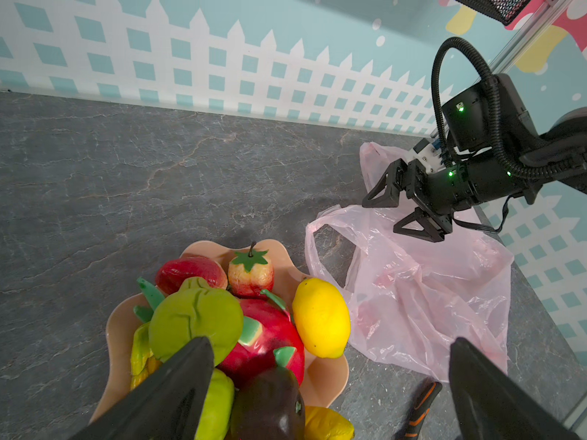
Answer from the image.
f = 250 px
Q1. To swap the lemon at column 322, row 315 and the red fruit at column 185, row 268, which way should someone at the camera slide the lemon, right or left?
A1. left

Q2. Looking from the camera, should the label 'the red fruit at column 185, row 268 is on the left of the lemon' be rejected?
A2. no

